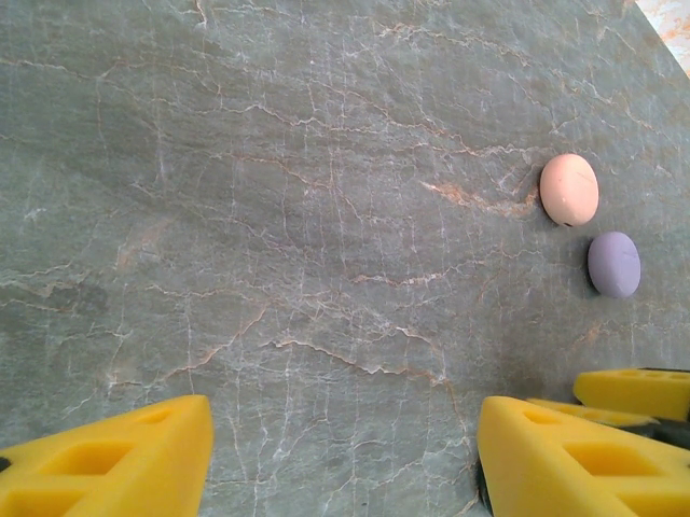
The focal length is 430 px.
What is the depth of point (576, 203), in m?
0.277
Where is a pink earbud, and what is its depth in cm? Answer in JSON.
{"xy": [568, 189], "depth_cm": 27.3}
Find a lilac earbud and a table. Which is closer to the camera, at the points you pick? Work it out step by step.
Lilac earbud: pixel (613, 264), depth: about 29.7 cm
Table: pixel (271, 215), depth: about 17.8 cm
Depths: 17.8 < 29.7
Closer to the camera: table
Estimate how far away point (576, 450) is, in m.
0.072
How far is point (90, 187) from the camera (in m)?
0.142
